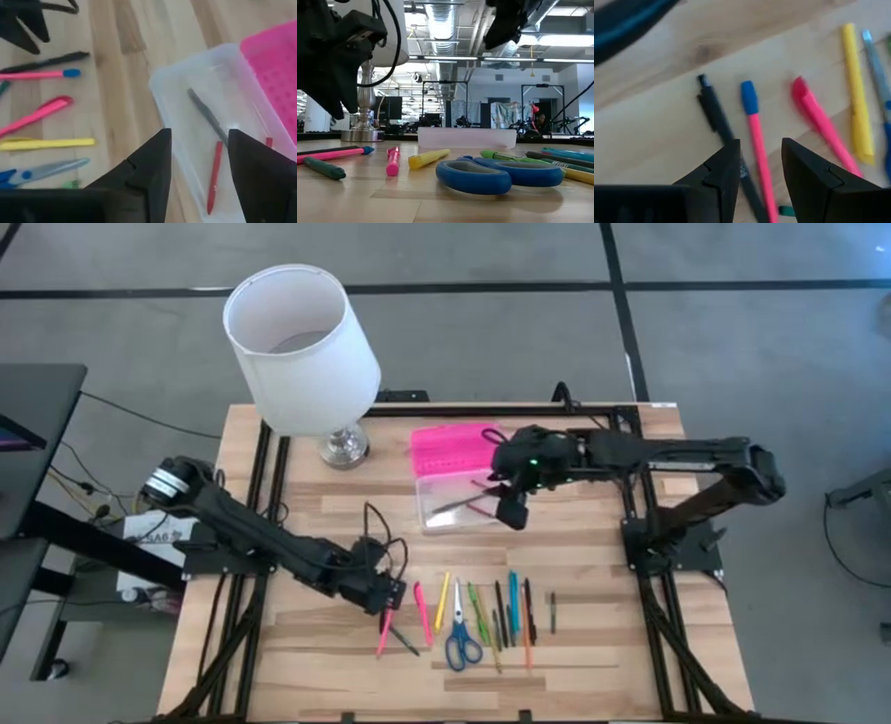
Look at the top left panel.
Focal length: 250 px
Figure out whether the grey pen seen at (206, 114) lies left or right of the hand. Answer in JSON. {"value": "right"}
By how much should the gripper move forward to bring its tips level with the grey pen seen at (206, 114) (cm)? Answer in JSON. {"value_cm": 21.8}
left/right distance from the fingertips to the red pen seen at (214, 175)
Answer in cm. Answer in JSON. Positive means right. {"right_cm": 3.7}
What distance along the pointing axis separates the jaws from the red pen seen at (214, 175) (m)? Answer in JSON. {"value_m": 0.161}
